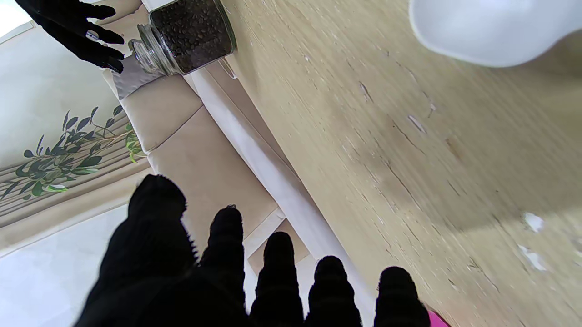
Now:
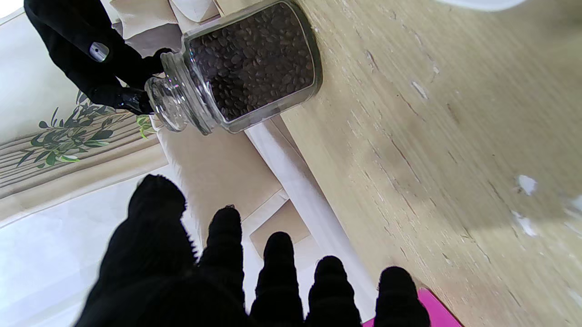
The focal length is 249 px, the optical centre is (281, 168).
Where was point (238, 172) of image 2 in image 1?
[232, 194]
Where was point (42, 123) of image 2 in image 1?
[27, 152]
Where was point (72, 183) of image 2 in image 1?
[60, 214]
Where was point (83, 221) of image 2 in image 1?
[73, 254]
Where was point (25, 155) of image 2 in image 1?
[9, 186]
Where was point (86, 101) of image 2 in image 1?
[73, 127]
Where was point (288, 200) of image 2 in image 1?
[285, 220]
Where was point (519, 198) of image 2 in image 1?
[526, 234]
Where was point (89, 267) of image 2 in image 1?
[80, 303]
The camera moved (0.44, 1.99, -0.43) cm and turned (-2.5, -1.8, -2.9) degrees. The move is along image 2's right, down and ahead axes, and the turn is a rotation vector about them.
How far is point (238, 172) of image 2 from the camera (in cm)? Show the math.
Same point in image 1: (232, 194)
Lens distortion: small
Corrected for the turn = (232, 194) rotated by (2.5, 1.8, 2.9) degrees = (239, 181)
Parallax in y = 181 − 172 = 9 px, too small to triangulate
Estimated depth ≈ 60.0 cm
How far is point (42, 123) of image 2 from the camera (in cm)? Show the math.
Same point in image 1: (27, 152)
Lens distortion: small
Corrected for the turn = (27, 152) rotated by (2.5, 1.8, 2.9) degrees = (43, 129)
Parallax in y = 129 − 123 = 6 px, too small to triangulate
Estimated depth ≈ 71.5 cm
